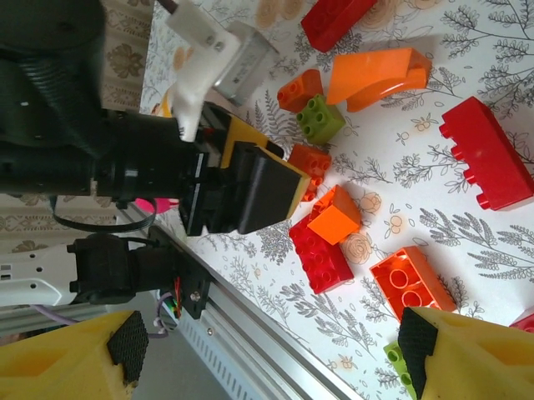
Input: In the camera image, which way does the gripper travel when it goes straight from the red lego near (497, 170) over to the green lego near (319, 120): right or left?
Output: left
Input: Imagine wiping the image blank with a sideways stroke beginning at the left border. Does the red lego near (497, 170) vanish ahead of the centre point?
Output: no
Input: Sweeping right in the camera image, does the gripper travel toward or away from the green lego near (319, 120)?
Output: toward
